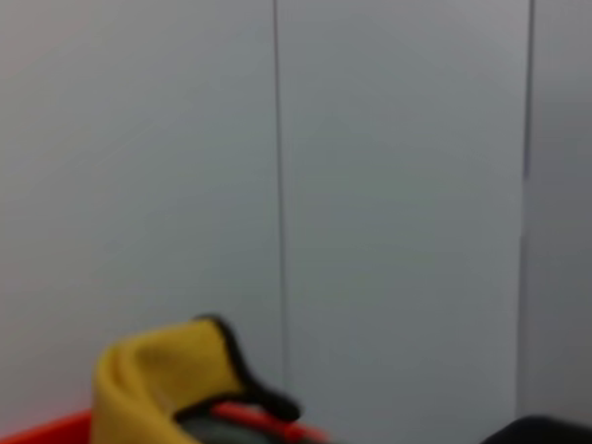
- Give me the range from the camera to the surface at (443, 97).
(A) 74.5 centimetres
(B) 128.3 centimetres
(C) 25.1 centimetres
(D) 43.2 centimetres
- A
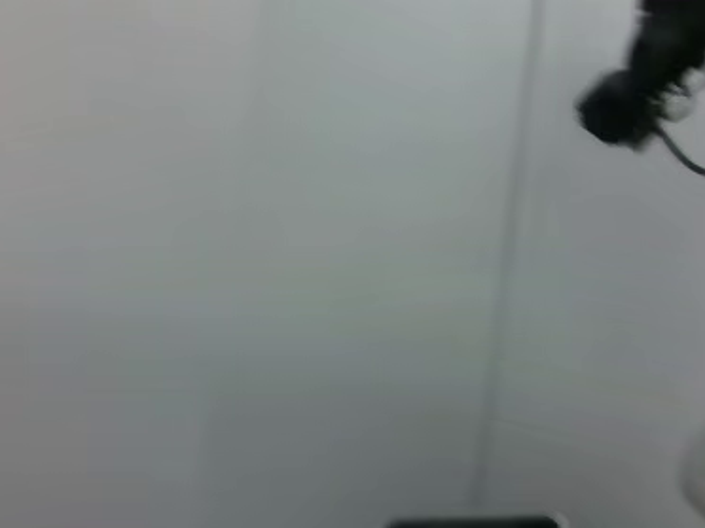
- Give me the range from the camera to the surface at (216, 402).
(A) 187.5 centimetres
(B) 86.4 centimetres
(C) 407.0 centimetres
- B
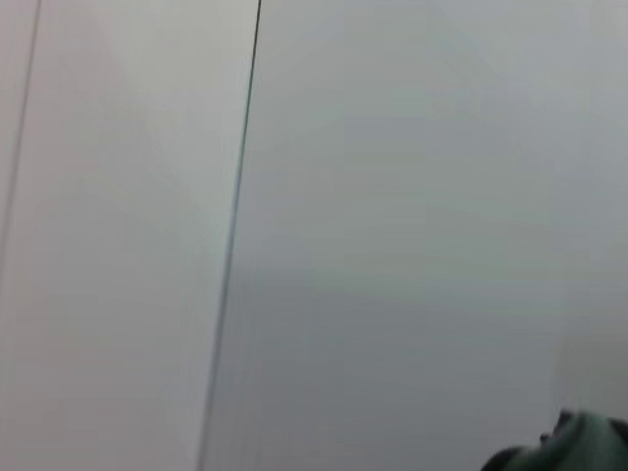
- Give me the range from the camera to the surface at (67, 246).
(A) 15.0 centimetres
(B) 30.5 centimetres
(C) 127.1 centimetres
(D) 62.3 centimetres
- D
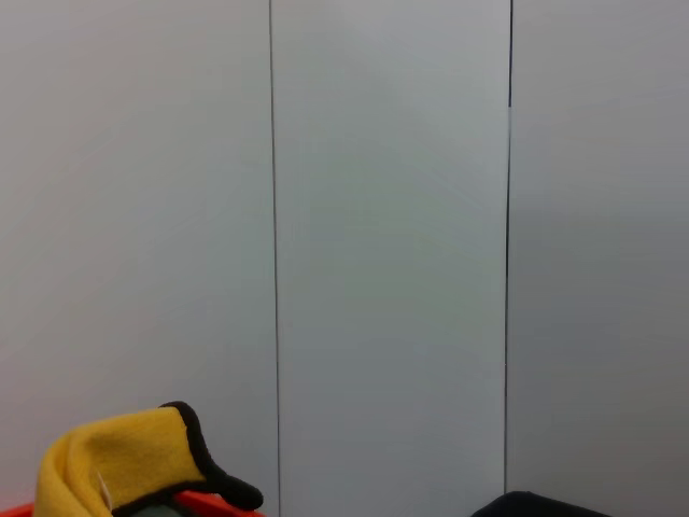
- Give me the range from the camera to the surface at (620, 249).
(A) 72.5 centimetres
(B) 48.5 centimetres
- A
